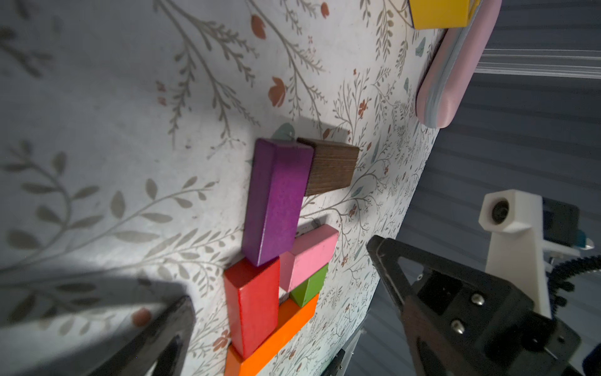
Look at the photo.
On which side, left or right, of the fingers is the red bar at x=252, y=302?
left
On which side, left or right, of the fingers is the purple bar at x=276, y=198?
left
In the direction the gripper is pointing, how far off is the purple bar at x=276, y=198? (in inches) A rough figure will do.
1
